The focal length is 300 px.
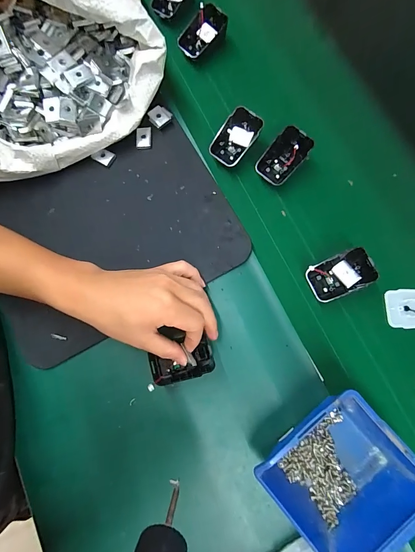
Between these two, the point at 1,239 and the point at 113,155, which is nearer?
the point at 1,239

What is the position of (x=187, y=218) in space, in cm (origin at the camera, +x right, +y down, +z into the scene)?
(-2.5, -7.2, 37.9)

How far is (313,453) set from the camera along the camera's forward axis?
1.018 ft

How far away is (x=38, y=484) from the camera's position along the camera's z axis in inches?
12.64

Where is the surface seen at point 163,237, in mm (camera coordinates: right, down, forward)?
(-55, -48, 375)

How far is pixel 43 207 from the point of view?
0.39m

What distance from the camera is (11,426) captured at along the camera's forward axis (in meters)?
0.34

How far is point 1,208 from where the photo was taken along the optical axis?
37.9 centimetres

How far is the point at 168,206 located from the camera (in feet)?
1.26

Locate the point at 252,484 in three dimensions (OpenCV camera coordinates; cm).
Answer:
(4.8, 22.3, 32.2)

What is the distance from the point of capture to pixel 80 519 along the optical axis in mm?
317

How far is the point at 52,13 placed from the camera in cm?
36.3

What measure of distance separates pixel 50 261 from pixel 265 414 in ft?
0.92

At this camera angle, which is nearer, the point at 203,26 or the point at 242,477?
the point at 242,477

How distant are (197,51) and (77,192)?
266mm

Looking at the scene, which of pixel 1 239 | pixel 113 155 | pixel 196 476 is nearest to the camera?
pixel 1 239

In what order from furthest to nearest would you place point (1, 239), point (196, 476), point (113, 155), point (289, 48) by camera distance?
point (289, 48)
point (113, 155)
point (196, 476)
point (1, 239)

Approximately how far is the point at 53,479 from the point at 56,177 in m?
0.36

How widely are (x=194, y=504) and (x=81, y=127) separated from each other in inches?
17.80

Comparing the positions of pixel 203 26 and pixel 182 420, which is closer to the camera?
pixel 182 420

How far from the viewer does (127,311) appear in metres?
0.27

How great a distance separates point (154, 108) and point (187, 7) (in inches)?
7.07

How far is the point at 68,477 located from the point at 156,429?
0.345 feet
